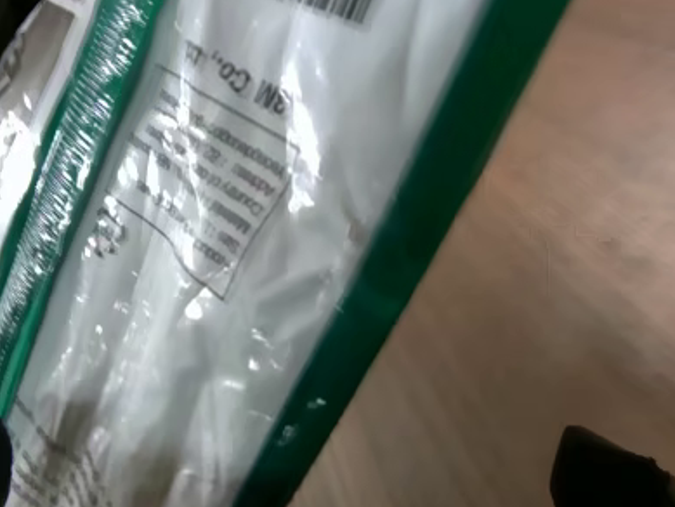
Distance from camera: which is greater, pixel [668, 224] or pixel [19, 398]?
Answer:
pixel [668, 224]
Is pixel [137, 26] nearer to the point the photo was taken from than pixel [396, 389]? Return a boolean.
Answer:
true
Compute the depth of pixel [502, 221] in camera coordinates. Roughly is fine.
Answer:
roughly 297 millimeters
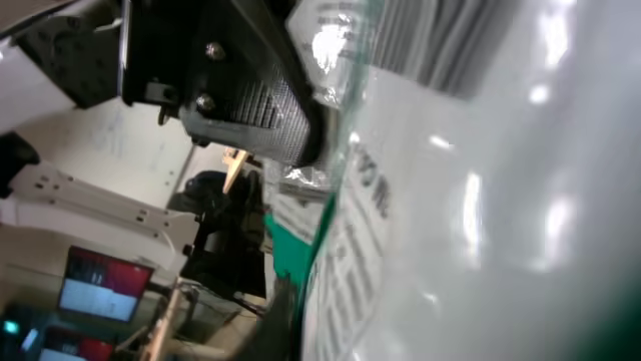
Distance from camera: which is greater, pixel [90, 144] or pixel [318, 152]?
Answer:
pixel [90, 144]
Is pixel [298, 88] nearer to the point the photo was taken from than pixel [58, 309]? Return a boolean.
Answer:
true
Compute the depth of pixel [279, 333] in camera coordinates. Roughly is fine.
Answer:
roughly 65 millimeters
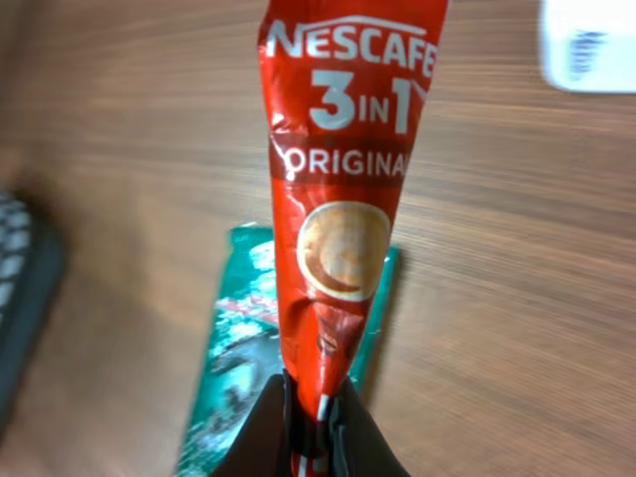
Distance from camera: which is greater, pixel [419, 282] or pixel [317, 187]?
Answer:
pixel [419, 282]
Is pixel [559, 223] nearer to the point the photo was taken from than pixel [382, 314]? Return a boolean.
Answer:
true
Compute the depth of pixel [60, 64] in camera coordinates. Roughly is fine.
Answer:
roughly 586 millimeters
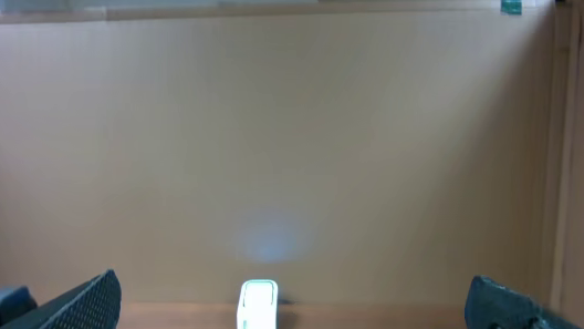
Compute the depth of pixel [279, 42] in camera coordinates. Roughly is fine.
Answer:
roughly 871 millimeters
